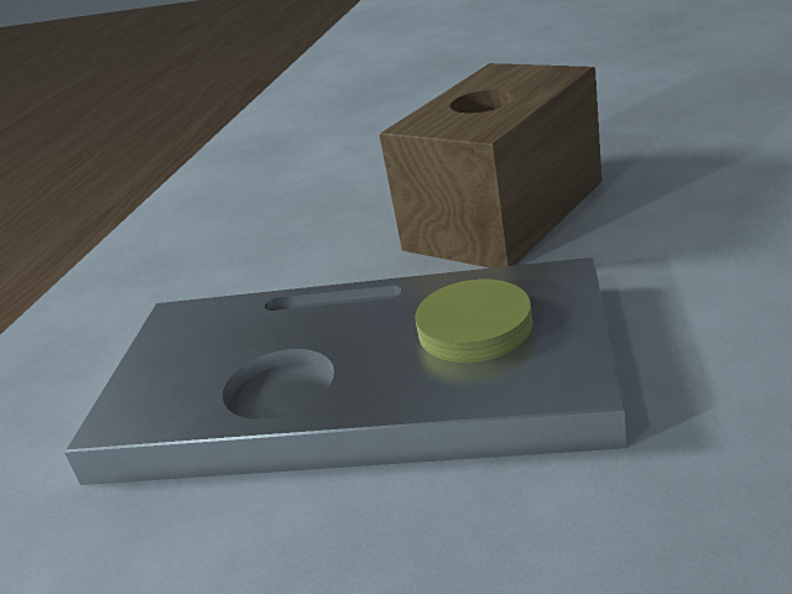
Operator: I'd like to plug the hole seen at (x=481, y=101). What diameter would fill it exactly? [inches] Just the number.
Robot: 0.9
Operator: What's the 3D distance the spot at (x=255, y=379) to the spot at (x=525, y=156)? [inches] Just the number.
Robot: 4.6
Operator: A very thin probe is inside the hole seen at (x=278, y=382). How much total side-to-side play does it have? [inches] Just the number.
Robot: 1.3
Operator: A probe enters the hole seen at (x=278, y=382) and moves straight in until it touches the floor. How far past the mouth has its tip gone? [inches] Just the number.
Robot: 0.2
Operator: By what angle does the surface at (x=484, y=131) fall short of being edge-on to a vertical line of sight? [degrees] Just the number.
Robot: 90
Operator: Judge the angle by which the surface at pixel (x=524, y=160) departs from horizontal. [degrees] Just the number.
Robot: 90
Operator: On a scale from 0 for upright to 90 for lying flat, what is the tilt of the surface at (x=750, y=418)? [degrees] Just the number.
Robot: 90
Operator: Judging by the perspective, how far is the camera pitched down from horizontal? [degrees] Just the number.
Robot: 31
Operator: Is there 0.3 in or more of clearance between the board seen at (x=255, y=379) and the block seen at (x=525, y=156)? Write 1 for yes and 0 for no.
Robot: 1
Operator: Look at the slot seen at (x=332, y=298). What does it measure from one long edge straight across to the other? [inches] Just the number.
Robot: 0.3
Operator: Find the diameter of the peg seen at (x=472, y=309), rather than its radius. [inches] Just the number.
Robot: 1.3
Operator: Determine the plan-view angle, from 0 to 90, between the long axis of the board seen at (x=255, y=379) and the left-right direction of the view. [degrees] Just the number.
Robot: 6
